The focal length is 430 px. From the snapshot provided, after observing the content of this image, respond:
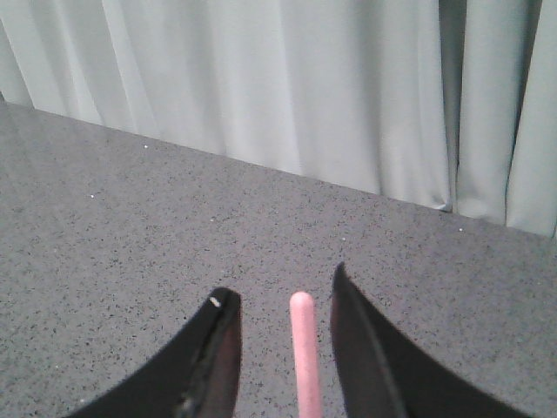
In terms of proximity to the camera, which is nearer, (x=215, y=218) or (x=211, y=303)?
(x=211, y=303)

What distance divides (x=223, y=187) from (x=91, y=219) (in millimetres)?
174

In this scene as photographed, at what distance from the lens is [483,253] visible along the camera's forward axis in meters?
0.461

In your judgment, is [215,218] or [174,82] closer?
[215,218]

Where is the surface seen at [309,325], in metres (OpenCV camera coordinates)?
(0.009, 0.033, 0.112)

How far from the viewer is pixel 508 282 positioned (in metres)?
0.425

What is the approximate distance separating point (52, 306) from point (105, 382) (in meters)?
0.120

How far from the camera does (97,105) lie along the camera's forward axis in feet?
2.533

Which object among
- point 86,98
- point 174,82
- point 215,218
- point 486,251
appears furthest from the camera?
point 86,98

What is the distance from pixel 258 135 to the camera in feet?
2.044

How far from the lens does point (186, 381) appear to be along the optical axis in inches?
2.79

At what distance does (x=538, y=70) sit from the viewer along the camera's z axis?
40.0cm

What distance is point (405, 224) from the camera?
0.509 meters

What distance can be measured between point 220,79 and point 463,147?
0.334 metres

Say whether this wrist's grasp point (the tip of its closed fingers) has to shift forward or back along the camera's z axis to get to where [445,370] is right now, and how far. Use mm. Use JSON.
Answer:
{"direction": "back", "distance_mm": 43}

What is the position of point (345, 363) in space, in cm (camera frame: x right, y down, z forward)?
(1.6, 3.8, 9.9)

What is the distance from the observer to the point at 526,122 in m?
0.428

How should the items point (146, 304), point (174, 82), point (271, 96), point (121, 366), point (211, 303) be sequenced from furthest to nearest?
1. point (174, 82)
2. point (271, 96)
3. point (146, 304)
4. point (121, 366)
5. point (211, 303)

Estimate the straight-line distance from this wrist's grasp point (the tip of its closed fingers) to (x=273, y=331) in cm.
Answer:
29.0

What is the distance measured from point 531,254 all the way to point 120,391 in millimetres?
487

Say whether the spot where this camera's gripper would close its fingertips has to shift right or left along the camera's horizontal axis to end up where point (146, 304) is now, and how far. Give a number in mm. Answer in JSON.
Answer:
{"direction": "left", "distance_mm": 131}

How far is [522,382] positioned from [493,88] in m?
0.266

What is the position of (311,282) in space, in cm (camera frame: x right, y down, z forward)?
(3.6, 8.6, 44.0)

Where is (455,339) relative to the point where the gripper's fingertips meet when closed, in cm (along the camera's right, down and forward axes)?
(15.3, 9.0, 25.9)

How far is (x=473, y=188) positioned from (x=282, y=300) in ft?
0.837

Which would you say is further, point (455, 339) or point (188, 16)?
point (188, 16)

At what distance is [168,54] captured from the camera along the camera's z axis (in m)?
0.611
